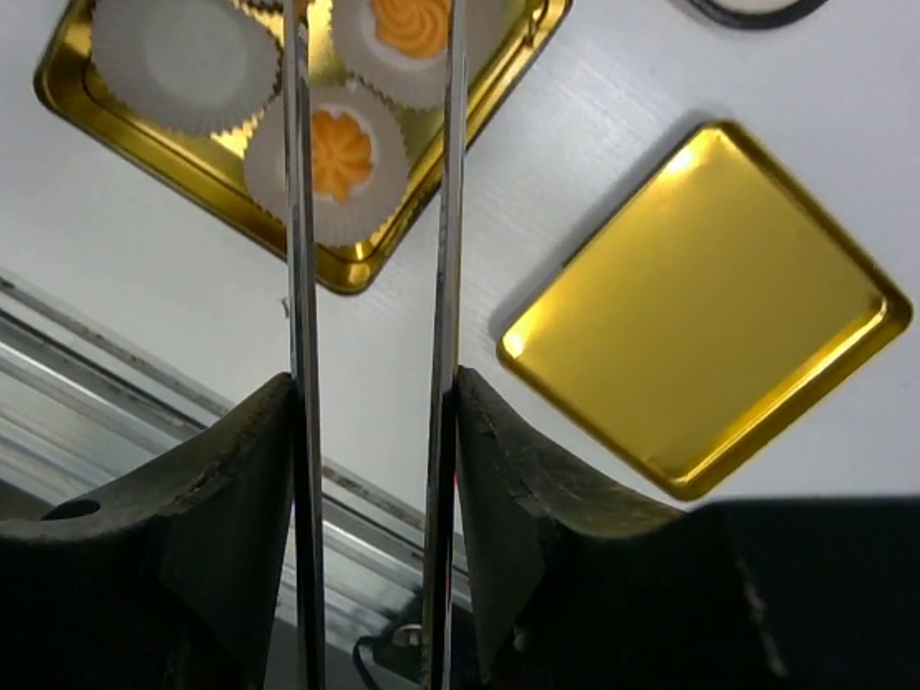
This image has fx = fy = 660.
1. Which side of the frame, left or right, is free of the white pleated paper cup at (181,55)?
right
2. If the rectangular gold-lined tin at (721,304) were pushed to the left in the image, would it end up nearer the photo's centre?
yes
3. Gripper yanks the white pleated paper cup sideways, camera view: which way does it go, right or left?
right
